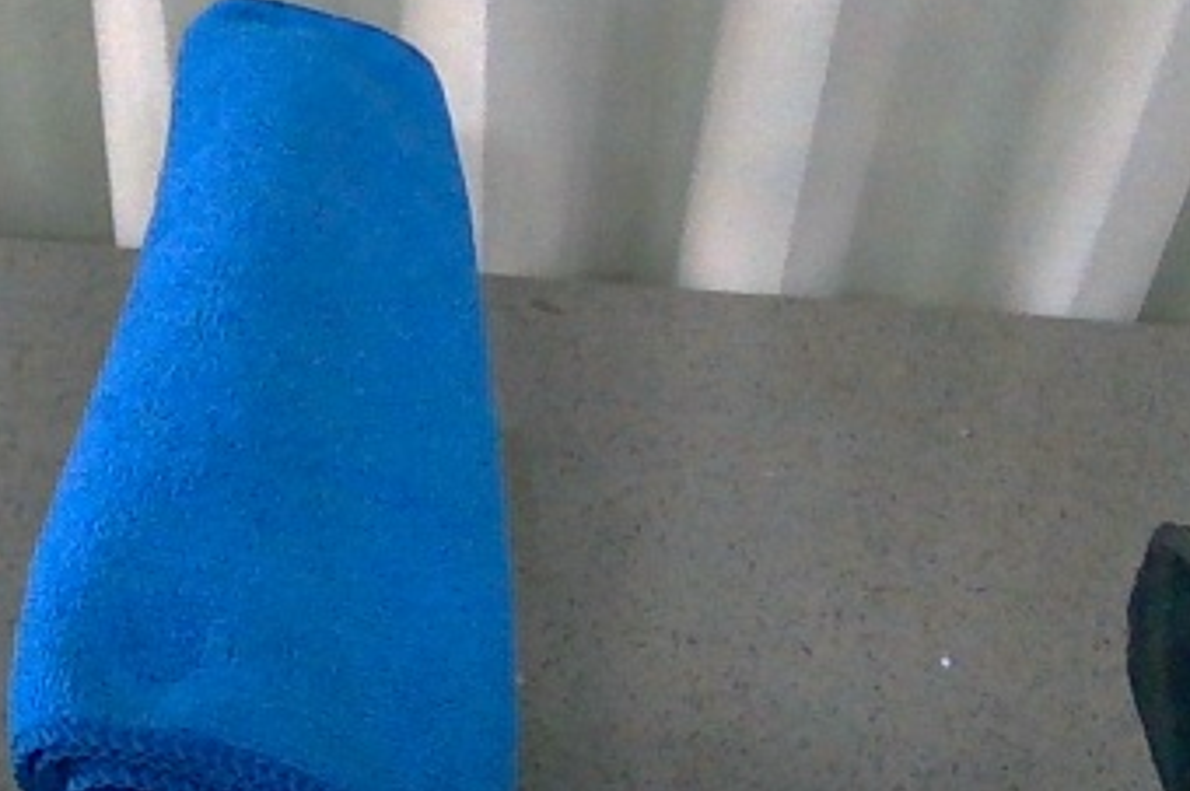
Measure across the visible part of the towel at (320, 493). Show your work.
True span ~ 11.0 cm
Edge pixels: (57, 493), (505, 493)
Span in pixels = 505 - 57 = 448 px
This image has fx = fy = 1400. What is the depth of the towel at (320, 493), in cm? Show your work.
Depth = focal length * true span / span in pixels = 1400 * 11.0 / 448 = 34.4 cm
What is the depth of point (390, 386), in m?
0.356
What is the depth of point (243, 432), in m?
0.319
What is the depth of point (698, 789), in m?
0.421
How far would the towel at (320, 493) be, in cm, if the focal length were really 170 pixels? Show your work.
Depth = focal length * true span / span in pixels = 170 * 11.0 / 448 = 4.2 cm
